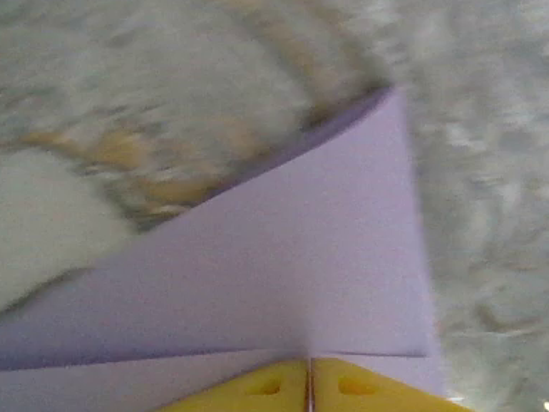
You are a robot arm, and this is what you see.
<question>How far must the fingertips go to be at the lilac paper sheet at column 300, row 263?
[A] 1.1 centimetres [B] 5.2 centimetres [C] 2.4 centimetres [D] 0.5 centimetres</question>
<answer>[C] 2.4 centimetres</answer>
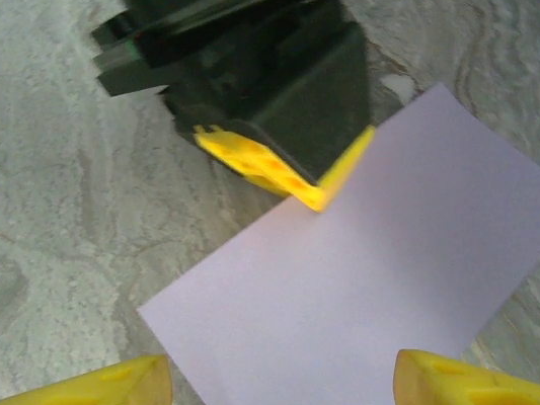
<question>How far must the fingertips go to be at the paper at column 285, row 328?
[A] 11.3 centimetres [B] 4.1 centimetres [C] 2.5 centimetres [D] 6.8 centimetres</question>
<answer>[D] 6.8 centimetres</answer>
